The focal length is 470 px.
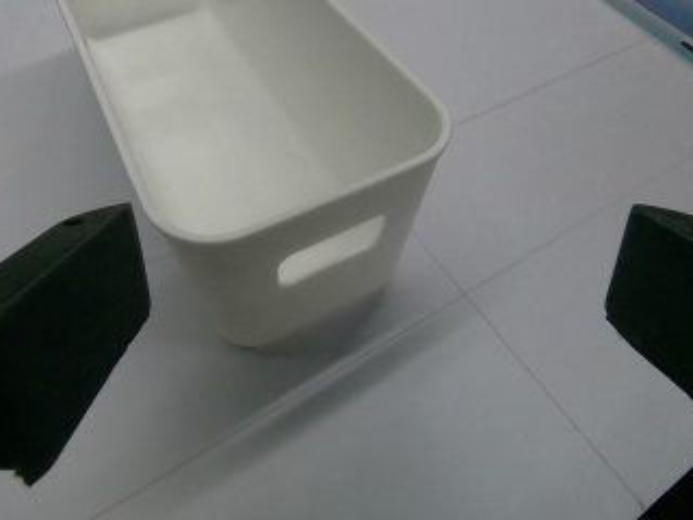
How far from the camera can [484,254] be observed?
237 mm

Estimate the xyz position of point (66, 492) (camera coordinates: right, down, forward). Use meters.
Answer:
(-0.104, 0.086, 0.173)

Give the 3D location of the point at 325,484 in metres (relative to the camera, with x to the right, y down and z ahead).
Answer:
(-0.008, 0.085, 0.178)

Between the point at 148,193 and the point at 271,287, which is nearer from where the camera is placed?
the point at 148,193

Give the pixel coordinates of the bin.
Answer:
(321, 261)

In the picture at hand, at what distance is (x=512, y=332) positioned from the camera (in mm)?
215

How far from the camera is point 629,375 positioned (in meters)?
0.206

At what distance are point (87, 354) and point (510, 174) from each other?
0.243 meters

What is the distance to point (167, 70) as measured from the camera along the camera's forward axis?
29.9 cm

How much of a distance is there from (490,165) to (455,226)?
0.050 m

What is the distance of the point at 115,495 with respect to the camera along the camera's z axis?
173 mm

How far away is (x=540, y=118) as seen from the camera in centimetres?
29.2

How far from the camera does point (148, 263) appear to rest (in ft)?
0.742

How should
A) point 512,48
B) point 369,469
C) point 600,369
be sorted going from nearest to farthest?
point 369,469
point 600,369
point 512,48

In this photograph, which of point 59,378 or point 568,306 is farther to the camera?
point 568,306

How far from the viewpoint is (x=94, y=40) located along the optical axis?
0.309 meters

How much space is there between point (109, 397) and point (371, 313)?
116 mm

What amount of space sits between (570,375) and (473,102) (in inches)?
6.97
